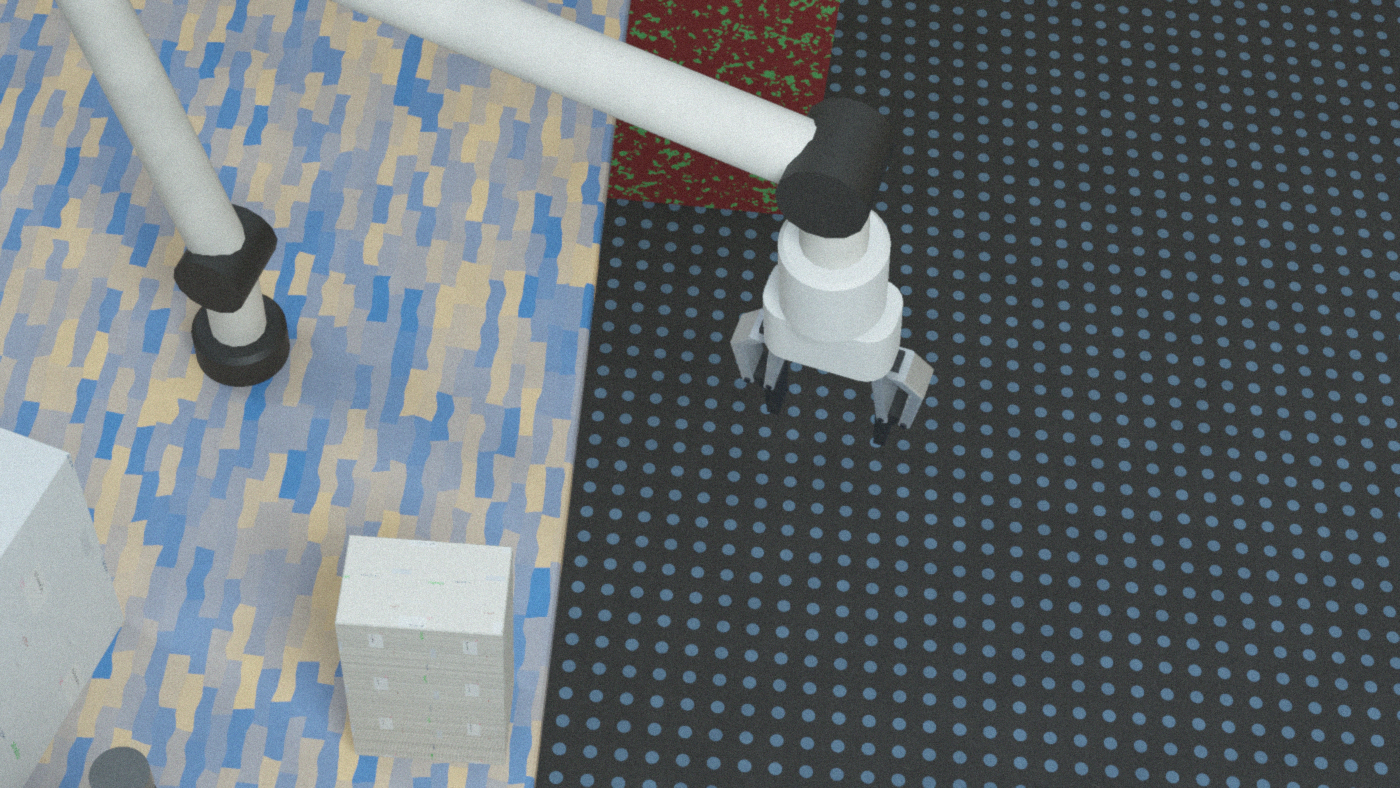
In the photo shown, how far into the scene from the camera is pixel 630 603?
221.9 cm

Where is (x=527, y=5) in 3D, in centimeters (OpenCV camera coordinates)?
(-9.5, -21.4, 116.7)

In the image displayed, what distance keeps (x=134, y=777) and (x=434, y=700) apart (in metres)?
0.291

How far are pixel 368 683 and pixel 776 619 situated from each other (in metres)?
0.957

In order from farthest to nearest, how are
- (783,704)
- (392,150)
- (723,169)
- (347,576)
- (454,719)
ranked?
1. (723,169)
2. (783,704)
3. (392,150)
4. (454,719)
5. (347,576)

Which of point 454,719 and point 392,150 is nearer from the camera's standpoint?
point 454,719

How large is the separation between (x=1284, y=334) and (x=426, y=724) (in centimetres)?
144.7

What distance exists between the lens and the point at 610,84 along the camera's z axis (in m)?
1.151

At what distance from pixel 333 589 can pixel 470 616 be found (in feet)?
0.795

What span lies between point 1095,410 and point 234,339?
1177mm

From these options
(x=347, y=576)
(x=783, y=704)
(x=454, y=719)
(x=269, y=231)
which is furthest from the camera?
(x=783, y=704)

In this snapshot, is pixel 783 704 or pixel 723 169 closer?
pixel 783 704

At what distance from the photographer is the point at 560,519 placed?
151.0 centimetres

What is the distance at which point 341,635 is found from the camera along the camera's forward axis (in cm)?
125.9

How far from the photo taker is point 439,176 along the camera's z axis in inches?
66.22

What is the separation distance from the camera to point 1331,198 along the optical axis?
260.7 cm

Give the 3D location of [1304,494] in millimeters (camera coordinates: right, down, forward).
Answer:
(674, 112, 2355)

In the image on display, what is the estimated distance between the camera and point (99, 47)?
130.4cm

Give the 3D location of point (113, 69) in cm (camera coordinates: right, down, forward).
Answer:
(-36.6, -20.2, 131.8)

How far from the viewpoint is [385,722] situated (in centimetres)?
135.4

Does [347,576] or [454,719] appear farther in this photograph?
[454,719]

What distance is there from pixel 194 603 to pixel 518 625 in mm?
223

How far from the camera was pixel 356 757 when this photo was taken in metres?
1.396
